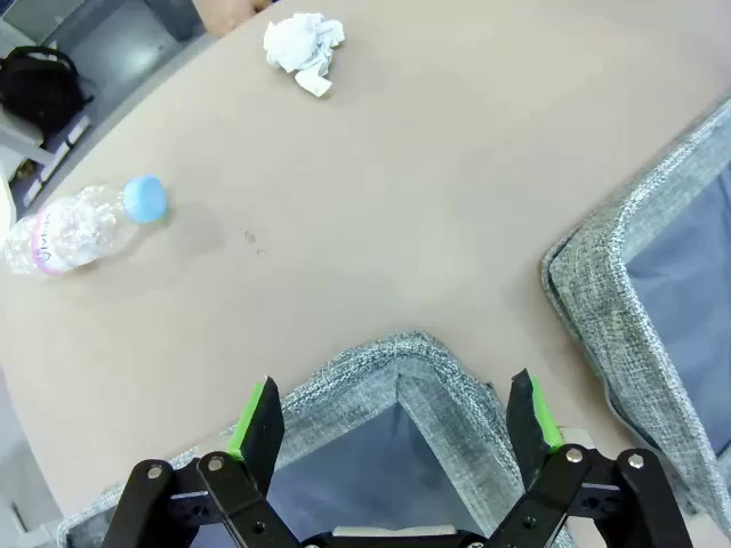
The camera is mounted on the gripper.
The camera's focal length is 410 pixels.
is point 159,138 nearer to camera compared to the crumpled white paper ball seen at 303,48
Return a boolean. False
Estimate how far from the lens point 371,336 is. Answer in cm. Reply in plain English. Its depth is about 24.2 cm.
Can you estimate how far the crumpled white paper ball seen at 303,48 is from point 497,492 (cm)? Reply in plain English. 29.9 cm or so.
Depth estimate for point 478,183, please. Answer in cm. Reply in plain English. It's about 24.2 cm away.
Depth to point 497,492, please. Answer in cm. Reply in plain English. Looks like 21.1 cm.
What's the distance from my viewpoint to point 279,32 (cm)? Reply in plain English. It's roughly 23.4 cm from the lens.
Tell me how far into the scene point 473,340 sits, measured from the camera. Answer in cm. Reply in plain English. Roughly 23.2 cm.
